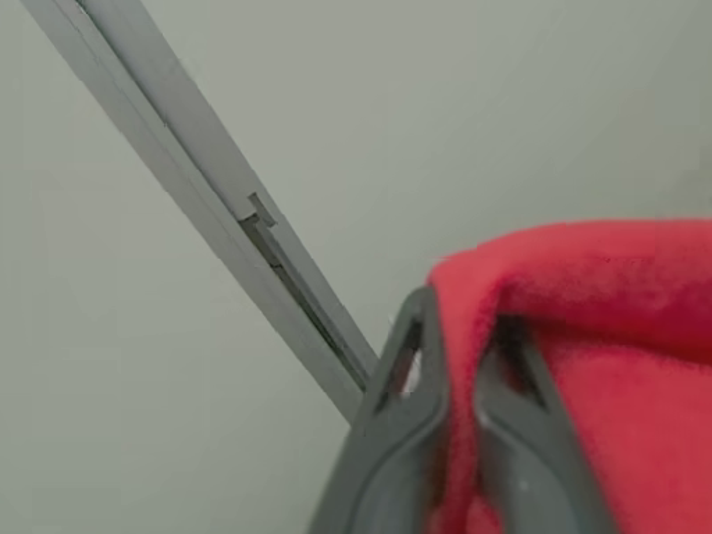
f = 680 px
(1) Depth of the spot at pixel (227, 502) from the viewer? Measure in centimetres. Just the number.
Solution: 62.3
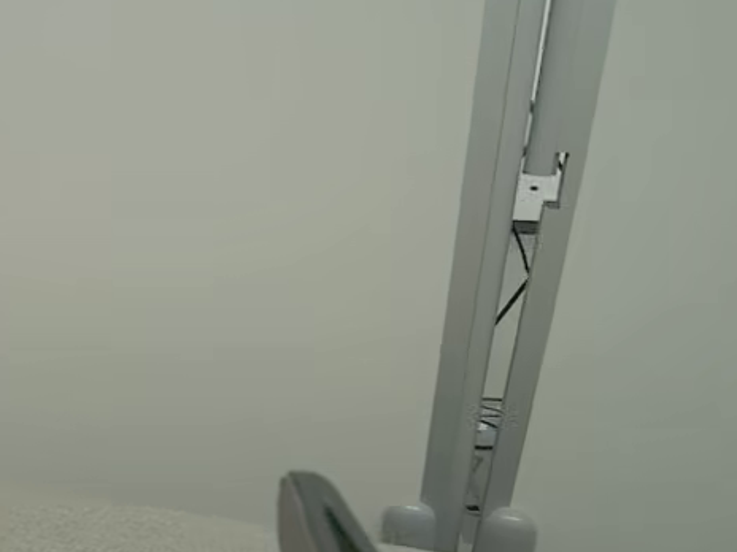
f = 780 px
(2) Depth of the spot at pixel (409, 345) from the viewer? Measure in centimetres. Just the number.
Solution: 60.2
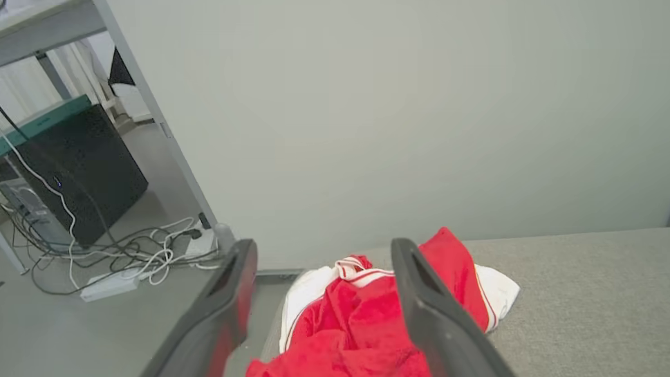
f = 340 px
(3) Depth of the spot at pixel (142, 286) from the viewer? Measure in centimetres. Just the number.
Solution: 103.0
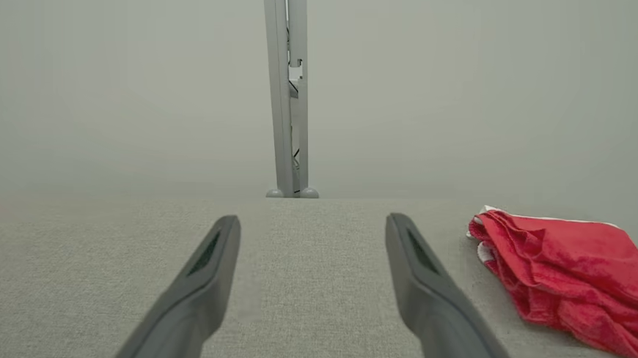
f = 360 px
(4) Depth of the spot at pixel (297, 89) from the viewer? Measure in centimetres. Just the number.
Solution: 67.2
